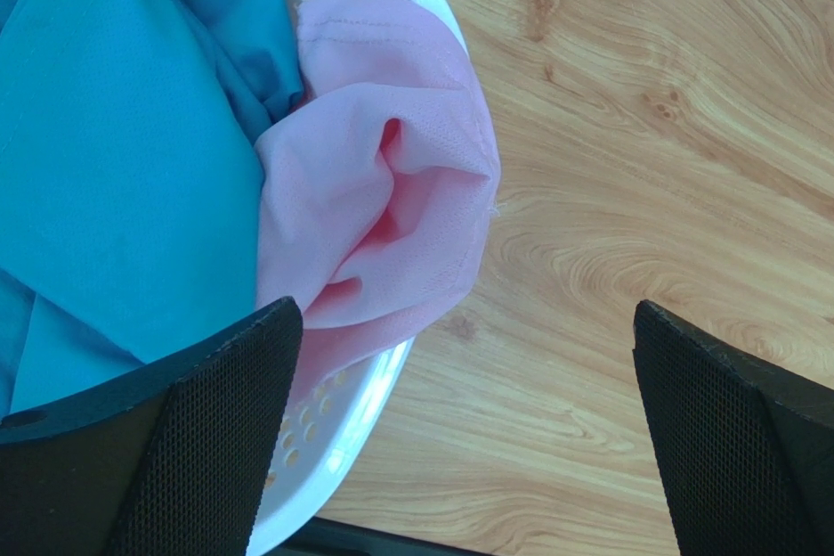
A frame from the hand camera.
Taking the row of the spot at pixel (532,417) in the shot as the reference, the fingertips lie above it.
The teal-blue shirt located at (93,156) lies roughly 13.3 centimeters from the fingertips.
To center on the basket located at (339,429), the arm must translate left.
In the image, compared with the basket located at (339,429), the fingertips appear higher.
